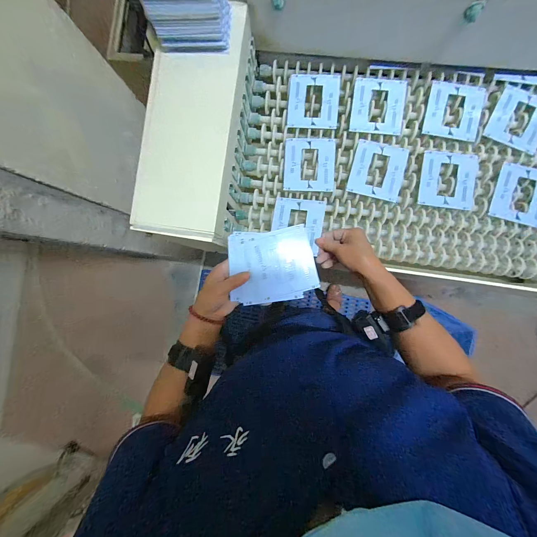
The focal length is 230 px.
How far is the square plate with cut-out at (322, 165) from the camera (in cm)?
47.8
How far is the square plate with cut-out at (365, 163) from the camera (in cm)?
47.3
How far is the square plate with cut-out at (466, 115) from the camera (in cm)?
46.8
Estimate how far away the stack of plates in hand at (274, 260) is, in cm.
38.9
